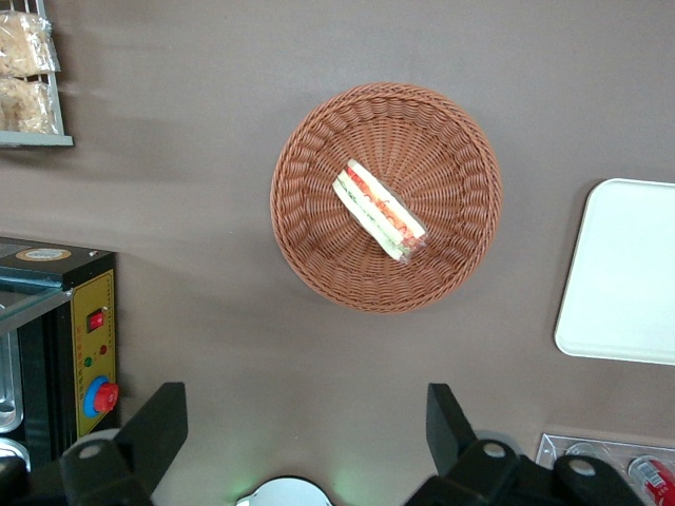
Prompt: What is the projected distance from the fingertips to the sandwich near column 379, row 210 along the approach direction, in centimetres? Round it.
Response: 34 centimetres

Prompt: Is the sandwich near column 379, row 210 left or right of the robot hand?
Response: right

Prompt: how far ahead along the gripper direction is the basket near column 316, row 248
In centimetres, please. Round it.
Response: 43 centimetres

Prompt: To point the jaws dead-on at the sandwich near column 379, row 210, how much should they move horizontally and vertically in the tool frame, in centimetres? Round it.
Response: 6 centimetres to the right, then 5 centimetres up

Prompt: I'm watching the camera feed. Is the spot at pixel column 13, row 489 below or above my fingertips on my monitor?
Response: below

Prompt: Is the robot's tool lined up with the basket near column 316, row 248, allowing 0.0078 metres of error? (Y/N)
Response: N

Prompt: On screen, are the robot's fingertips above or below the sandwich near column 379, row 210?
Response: below

